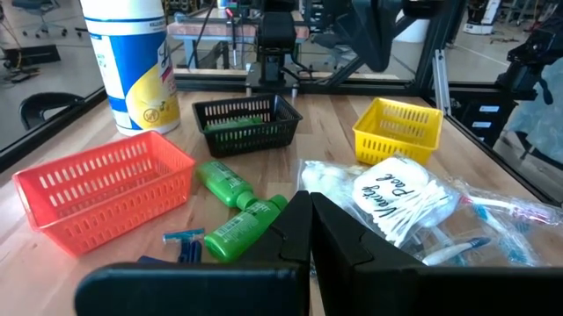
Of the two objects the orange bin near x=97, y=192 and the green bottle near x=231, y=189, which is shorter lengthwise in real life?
green bottle
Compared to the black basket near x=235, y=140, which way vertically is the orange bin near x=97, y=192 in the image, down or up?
down
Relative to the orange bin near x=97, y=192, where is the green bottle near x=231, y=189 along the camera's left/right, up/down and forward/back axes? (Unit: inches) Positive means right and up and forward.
[6.8, 0.2, -0.6]
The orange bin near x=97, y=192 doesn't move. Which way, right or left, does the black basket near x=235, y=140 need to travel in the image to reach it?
left
